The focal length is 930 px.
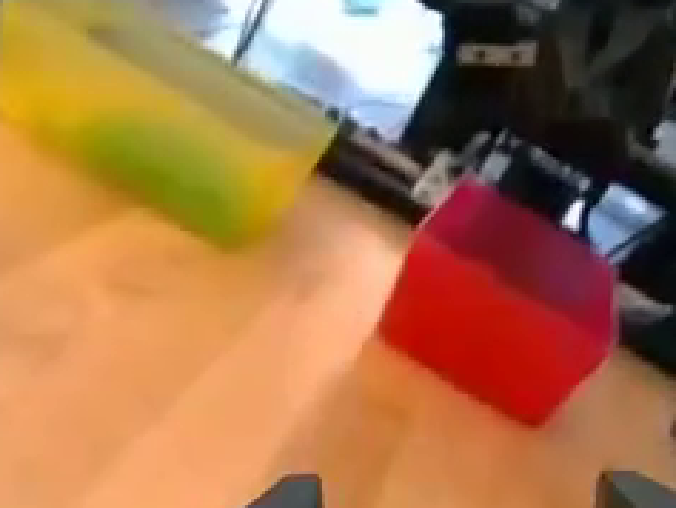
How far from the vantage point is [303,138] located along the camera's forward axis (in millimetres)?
638

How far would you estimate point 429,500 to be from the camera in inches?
15.10

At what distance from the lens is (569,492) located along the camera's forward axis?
0.45 m

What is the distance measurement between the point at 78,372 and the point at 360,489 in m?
0.12

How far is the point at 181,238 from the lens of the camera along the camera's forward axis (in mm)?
494

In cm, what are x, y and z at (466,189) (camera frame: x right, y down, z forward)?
(9.2, -4.5, 67.0)

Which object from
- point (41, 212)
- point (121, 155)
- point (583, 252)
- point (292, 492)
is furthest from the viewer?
point (583, 252)

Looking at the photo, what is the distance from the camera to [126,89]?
0.52m

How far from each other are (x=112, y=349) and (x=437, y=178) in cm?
46.6

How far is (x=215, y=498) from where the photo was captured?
0.33m

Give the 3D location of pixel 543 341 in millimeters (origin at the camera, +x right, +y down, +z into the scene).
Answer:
(112, 48, 499)

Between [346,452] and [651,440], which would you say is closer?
[346,452]

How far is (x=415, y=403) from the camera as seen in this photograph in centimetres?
45.3

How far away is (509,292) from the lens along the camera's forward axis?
498 mm

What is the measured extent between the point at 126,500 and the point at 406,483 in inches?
5.14

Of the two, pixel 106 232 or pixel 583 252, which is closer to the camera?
pixel 106 232

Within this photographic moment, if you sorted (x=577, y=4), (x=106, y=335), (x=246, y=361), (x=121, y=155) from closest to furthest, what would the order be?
1. (x=106, y=335)
2. (x=246, y=361)
3. (x=577, y=4)
4. (x=121, y=155)

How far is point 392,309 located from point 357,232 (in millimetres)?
135

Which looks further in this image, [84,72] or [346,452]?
[84,72]

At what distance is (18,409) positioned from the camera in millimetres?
319

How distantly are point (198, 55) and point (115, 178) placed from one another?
154 millimetres

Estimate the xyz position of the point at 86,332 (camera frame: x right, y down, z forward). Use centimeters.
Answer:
(-10.2, 3.3, 38.0)

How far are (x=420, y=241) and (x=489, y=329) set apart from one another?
62 millimetres
